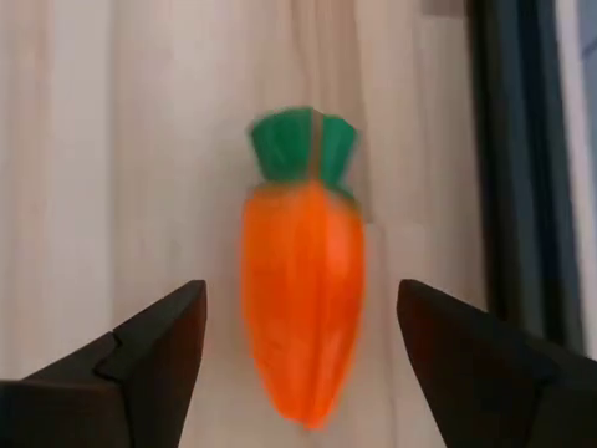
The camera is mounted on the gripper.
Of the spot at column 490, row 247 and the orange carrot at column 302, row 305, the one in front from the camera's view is the orange carrot at column 302, row 305.
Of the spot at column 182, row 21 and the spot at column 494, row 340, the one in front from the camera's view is the spot at column 494, row 340.
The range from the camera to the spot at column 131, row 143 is 0.143 m.
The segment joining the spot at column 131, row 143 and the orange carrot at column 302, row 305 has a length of 0.088 m.
